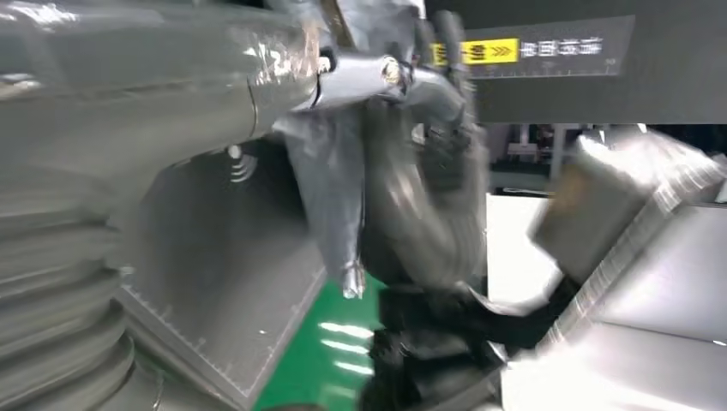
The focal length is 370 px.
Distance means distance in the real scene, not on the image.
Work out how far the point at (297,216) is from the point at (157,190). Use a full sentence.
The distance from the point at (297,216) to the point at (157,190) is 15.3 centimetres.
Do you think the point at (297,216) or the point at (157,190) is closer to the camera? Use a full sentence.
Comparing how far the point at (297,216) and the point at (157,190) are from the camera, the nearer is the point at (157,190).
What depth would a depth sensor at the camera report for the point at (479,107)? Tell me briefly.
The point at (479,107) is at a depth of 35.3 centimetres.
